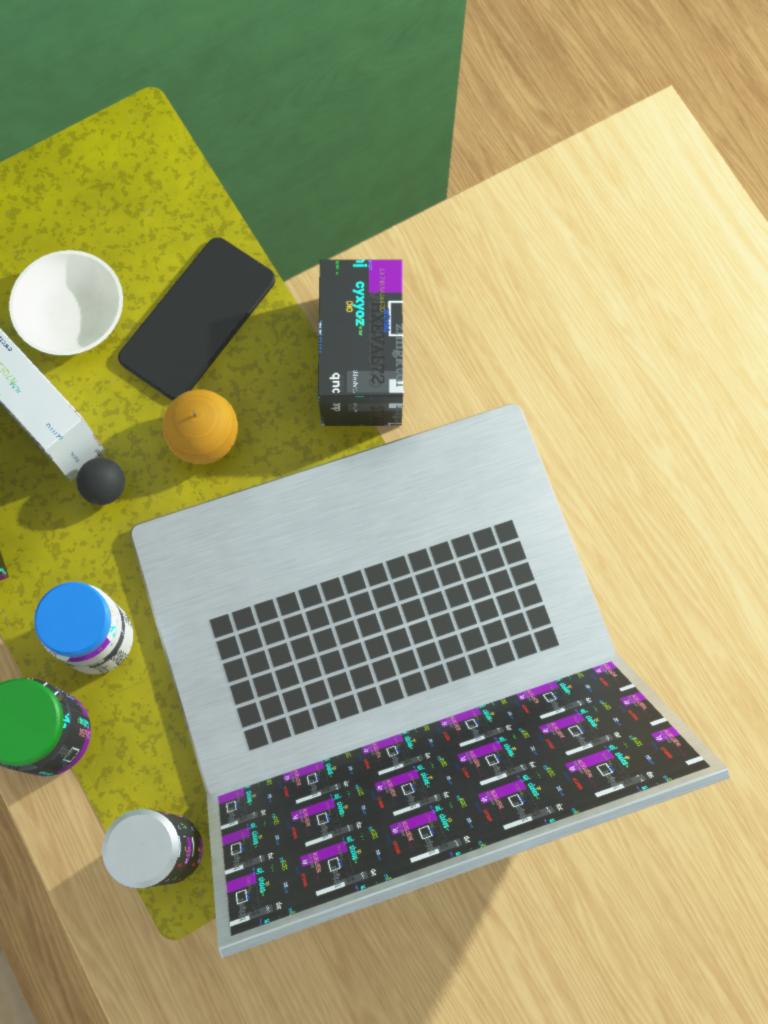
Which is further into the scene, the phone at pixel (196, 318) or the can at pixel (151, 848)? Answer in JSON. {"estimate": "phone"}
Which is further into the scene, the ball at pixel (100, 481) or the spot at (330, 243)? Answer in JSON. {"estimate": "spot at (330, 243)"}
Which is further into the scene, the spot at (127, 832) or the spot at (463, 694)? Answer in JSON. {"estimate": "spot at (463, 694)"}
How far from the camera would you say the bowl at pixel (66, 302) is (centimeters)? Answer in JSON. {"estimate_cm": 113.1}
